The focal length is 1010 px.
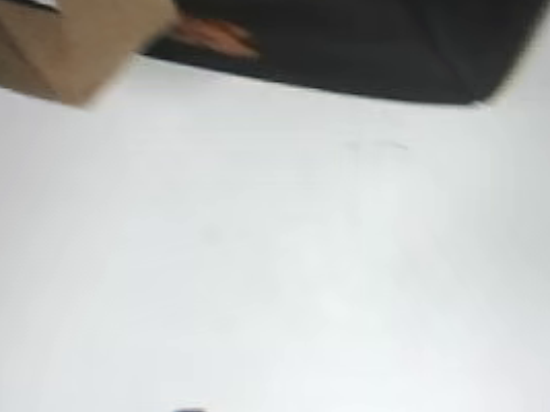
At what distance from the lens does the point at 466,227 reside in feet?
1.038

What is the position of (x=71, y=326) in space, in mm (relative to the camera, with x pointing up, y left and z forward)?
(-43, 71, 367)

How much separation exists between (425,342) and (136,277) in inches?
4.07

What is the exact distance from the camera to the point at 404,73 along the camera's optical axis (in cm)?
30.7

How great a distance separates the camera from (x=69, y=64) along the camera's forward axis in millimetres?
334

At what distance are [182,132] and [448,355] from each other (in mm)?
116

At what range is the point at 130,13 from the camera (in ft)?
1.003

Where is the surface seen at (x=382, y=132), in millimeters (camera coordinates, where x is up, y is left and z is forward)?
(23, -34, 324)

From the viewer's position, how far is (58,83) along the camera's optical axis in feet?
1.121

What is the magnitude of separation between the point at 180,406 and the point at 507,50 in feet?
0.539

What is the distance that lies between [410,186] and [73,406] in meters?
0.147

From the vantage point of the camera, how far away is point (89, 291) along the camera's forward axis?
0.364 meters

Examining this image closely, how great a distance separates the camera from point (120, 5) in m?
0.303

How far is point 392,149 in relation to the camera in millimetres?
323

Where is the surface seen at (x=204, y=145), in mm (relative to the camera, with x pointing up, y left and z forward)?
(20, 23, 345)

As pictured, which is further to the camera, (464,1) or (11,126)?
(11,126)

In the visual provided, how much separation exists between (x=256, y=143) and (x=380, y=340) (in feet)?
0.253

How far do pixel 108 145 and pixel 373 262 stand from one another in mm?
101

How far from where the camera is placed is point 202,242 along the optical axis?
1.141ft
